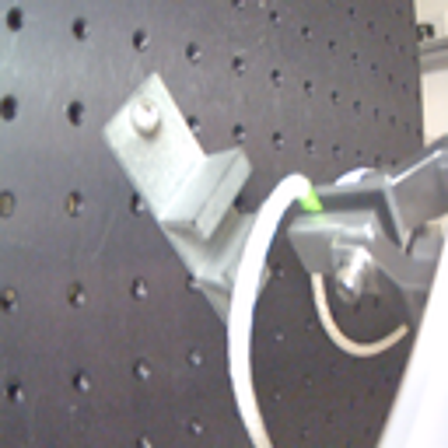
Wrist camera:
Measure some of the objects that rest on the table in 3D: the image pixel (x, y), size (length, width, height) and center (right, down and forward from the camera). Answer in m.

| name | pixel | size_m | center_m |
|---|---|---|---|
| silver metal bracket | [190, 194] | [0.075, 0.030, 0.028] | [-0.008, -0.007, 0.136] |

